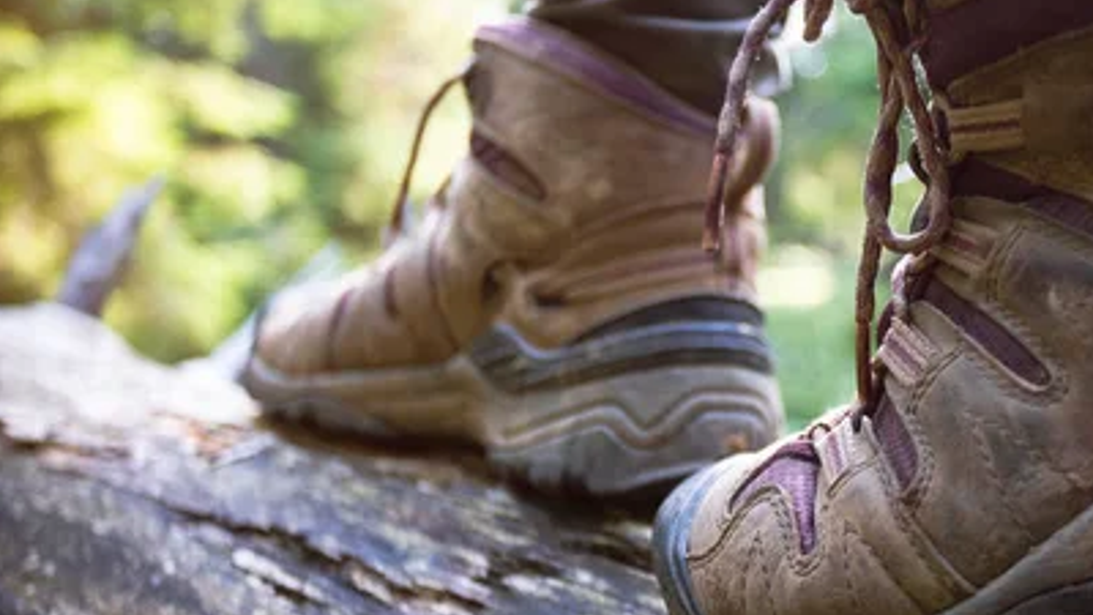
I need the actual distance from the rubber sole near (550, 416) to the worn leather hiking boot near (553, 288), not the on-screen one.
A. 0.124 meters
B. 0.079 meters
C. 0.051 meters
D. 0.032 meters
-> C. 0.051 meters
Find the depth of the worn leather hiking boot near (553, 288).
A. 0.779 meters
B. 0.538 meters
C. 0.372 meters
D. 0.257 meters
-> B. 0.538 meters
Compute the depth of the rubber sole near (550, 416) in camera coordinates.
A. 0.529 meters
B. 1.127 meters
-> A. 0.529 meters
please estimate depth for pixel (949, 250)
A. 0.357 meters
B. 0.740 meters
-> A. 0.357 meters
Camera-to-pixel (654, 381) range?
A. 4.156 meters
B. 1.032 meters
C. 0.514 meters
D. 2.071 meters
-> C. 0.514 meters
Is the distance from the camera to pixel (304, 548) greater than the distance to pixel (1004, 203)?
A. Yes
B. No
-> A. Yes
